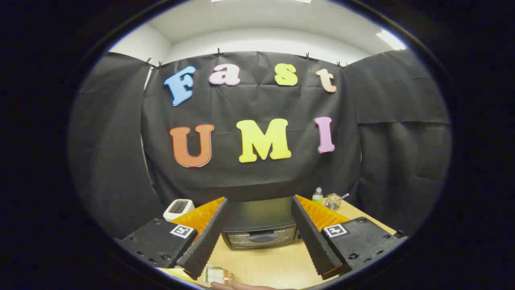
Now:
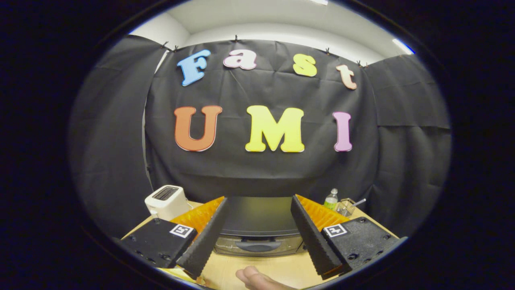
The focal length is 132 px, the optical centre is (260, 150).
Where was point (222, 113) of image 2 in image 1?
[214, 131]
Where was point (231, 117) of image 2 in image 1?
[223, 133]
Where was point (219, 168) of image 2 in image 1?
[219, 179]
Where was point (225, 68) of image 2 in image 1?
[211, 85]
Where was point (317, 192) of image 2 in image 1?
[307, 191]
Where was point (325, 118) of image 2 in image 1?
[307, 124]
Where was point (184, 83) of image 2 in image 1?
[174, 103]
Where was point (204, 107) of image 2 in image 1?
[198, 126]
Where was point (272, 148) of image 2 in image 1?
[263, 157]
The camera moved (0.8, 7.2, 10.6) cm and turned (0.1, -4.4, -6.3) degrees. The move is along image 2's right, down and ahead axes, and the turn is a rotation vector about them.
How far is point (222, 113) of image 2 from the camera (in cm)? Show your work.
Match in image 1: (214, 131)
Lens distortion: too large to triangulate
Depth ≈ 70.1 cm
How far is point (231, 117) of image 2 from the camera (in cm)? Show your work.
Match in image 1: (223, 133)
Lens distortion: too large to triangulate
Depth ≈ 70.7 cm
